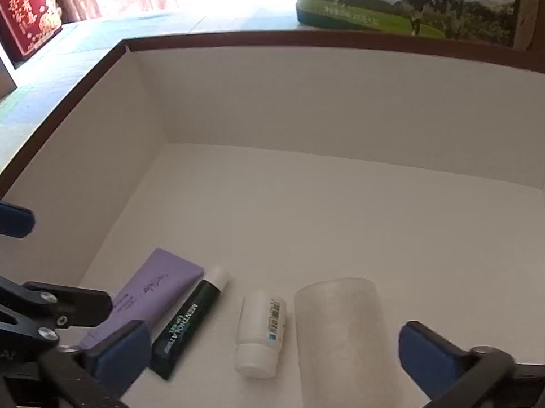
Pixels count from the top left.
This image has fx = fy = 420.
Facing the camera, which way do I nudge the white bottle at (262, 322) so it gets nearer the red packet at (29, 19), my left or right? right
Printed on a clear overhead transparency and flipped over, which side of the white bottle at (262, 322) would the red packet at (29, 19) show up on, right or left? right
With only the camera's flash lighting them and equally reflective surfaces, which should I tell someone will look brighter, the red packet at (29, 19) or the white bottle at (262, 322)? the white bottle
